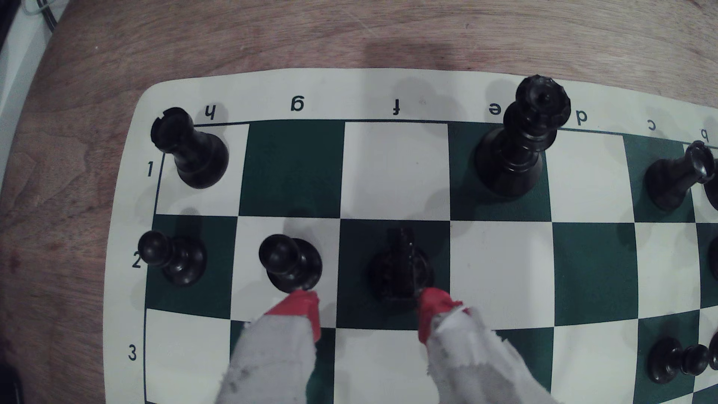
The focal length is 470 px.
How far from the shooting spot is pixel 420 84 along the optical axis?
169 millimetres

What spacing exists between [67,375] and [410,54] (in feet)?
0.67

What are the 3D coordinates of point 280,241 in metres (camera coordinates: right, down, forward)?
(-0.027, 0.008, 0.125)

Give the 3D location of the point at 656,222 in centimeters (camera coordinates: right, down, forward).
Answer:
(11.1, 0.4, 15.1)

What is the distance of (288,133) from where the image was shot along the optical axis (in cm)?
16.5

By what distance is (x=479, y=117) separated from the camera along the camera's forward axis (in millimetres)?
164

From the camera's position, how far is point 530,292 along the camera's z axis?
0.15 meters

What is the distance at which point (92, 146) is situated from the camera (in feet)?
0.56

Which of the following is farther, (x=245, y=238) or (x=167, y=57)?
(x=167, y=57)

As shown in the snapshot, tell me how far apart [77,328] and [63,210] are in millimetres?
55

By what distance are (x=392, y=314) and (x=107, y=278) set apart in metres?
0.11

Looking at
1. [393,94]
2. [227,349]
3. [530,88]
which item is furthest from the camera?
[393,94]

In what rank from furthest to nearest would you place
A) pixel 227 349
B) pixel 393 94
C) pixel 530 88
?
pixel 393 94 → pixel 227 349 → pixel 530 88

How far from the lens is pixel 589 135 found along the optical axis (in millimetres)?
161

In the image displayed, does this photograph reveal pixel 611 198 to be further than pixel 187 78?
No

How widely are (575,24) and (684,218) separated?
0.10 metres

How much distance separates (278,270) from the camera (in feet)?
0.41

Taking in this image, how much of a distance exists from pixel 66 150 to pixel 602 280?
23.9 centimetres

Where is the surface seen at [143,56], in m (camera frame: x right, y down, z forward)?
(-0.112, -0.074, 0.182)

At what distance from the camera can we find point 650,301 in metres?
0.14

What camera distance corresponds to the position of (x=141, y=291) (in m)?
0.15

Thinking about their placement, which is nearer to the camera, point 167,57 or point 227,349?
point 227,349
